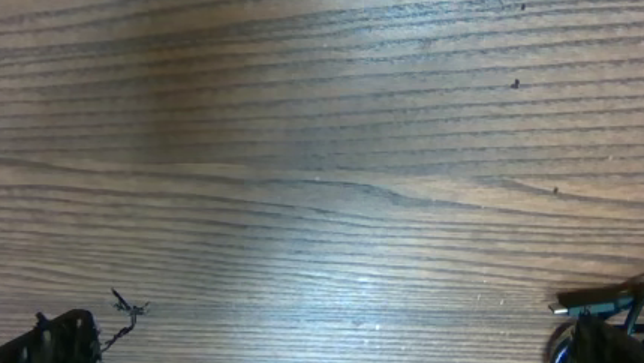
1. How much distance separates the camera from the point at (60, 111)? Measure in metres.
It's about 0.206 m away.
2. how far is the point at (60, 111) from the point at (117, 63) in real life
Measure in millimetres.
I'd say 33 mm.
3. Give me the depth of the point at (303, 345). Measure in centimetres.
Roughly 25.5 cm.
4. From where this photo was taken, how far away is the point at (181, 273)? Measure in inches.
9.3 in from the camera.
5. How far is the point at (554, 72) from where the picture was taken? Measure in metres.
The point at (554, 72) sits about 0.203 m away.
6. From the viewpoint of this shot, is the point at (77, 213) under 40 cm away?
Yep.
